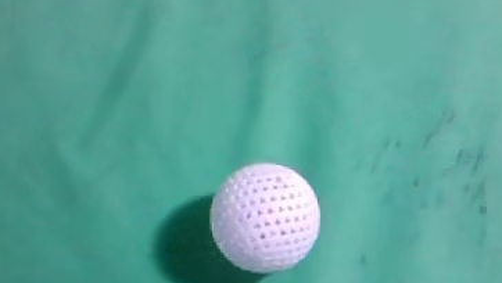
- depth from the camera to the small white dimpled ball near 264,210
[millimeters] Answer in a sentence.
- The depth of the small white dimpled ball near 264,210 is 228 mm.
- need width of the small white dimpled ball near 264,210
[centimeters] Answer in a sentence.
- Measured across, the small white dimpled ball near 264,210 comes to 3.8 cm.
